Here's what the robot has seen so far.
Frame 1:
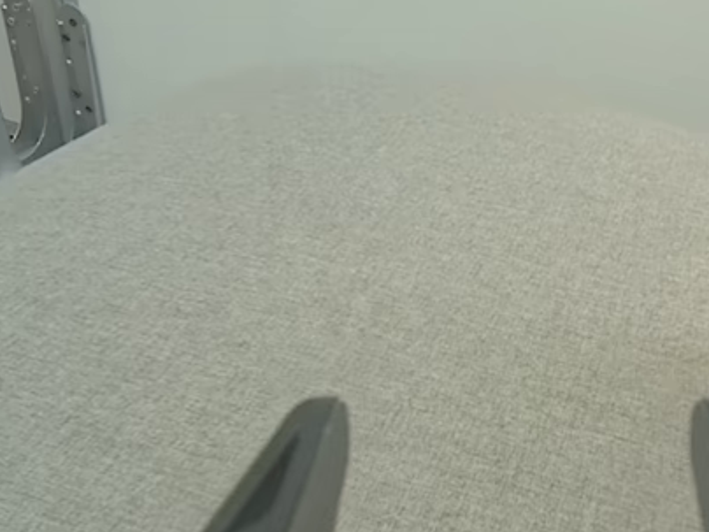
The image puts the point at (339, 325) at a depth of 28.8 cm.
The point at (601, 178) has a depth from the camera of 38.5 cm.
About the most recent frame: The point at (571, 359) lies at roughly 27.0 cm from the camera.
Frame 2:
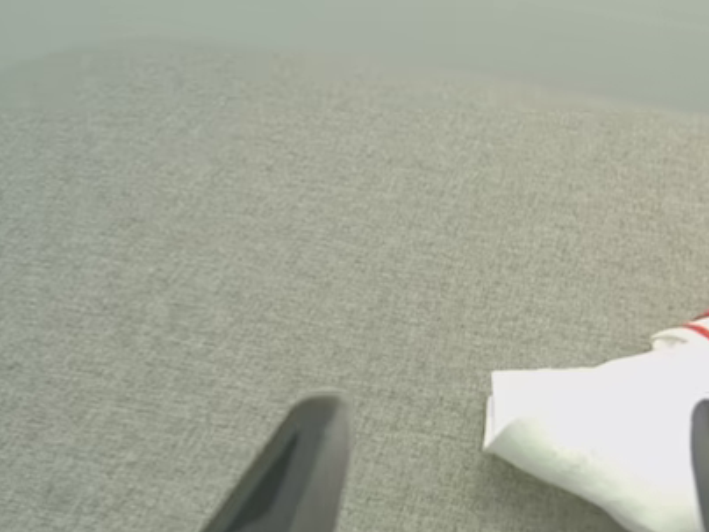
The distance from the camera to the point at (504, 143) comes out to 37.1 cm.
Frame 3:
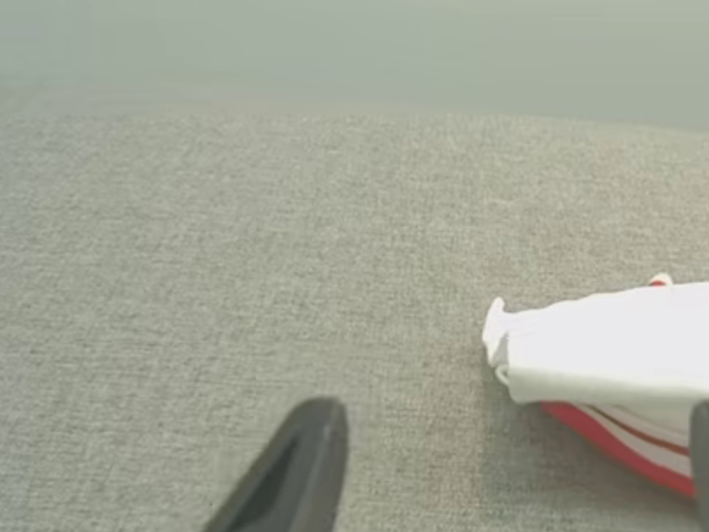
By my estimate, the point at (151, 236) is 29.4 cm from the camera.
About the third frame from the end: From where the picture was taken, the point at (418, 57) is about 85.2 cm away.
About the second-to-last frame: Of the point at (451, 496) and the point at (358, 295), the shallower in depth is the point at (451, 496).
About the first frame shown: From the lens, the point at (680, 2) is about 72.7 cm away.
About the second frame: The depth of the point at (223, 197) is 32.8 cm.
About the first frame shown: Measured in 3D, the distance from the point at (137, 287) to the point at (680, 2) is 59.1 cm.
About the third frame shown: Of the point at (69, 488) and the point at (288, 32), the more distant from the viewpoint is the point at (288, 32).
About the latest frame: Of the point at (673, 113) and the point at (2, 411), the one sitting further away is the point at (673, 113).
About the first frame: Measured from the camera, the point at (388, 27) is 85.3 cm away.
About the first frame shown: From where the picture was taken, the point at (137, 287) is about 31.3 cm away.
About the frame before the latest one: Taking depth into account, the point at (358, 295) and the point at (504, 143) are 13.1 cm apart.
